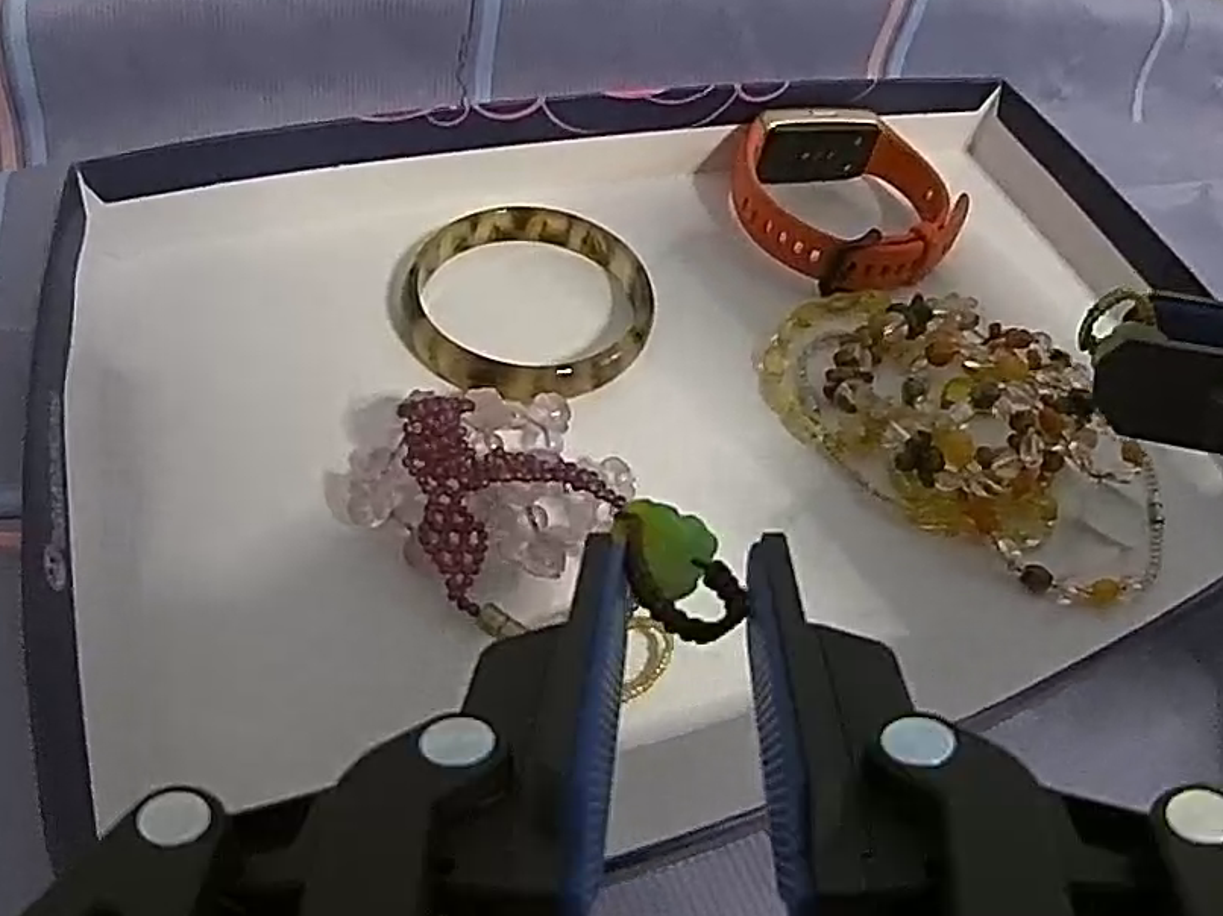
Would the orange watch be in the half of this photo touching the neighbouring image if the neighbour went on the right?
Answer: yes
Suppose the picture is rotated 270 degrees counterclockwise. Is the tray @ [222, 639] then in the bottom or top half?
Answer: top
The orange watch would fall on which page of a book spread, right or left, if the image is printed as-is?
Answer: right
